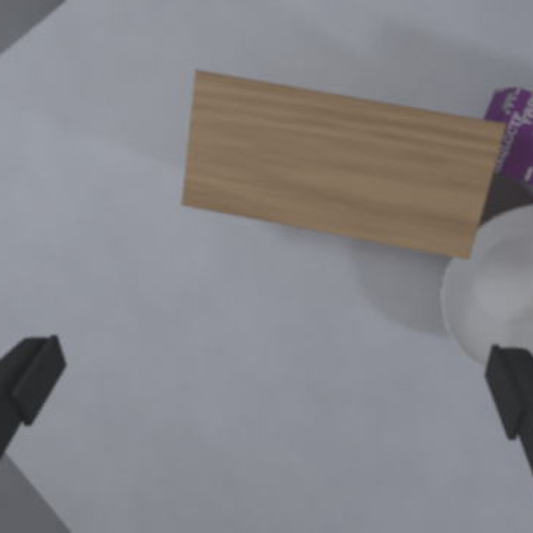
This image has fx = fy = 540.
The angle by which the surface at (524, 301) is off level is 0 degrees.
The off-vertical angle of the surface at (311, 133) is 90 degrees.
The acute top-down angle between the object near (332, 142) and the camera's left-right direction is 9 degrees.
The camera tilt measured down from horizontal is 71 degrees.
